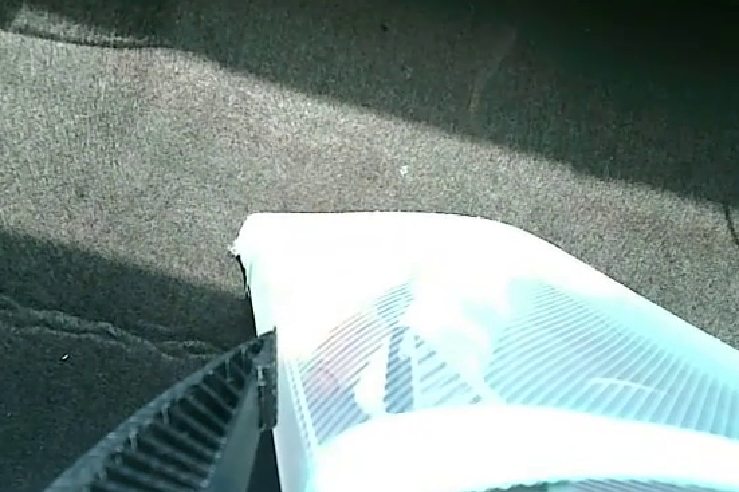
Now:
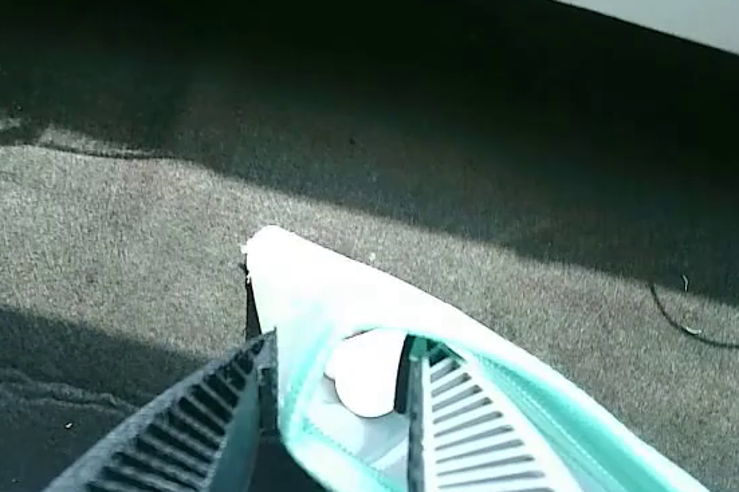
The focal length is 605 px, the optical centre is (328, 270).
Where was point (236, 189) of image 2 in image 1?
[246, 87]
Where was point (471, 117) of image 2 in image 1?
out of view
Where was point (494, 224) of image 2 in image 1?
[548, 133]
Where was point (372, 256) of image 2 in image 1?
[403, 170]
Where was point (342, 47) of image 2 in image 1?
out of view
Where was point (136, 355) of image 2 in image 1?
[136, 281]
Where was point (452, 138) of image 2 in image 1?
[505, 25]
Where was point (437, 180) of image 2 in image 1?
[484, 78]
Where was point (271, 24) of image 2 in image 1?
out of view
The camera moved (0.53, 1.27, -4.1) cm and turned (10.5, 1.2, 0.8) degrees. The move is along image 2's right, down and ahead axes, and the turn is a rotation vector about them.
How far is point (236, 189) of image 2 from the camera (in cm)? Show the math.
In image 1: (246, 87)
Lens distortion: small
Corrected for the turn = (246, 87) rotated by (-10.5, -1.2, -0.8) degrees = (235, 204)
Parallax in y = 204 − 189 = 15 px
Pixels from centre = 204 − 270 = -66 px
Depth = (focal length × move down − pixels from centre × move ahead) / parallax = (605 × 1.27 − (-66) × (-4.1)) / 15 = (768.35 − 270.6) / 15 = 497.75 / 15 = 33.2 cm
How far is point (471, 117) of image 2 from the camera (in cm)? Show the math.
In image 1: out of view, so can't triangulate
Estimated depth ≈ 35.2 cm
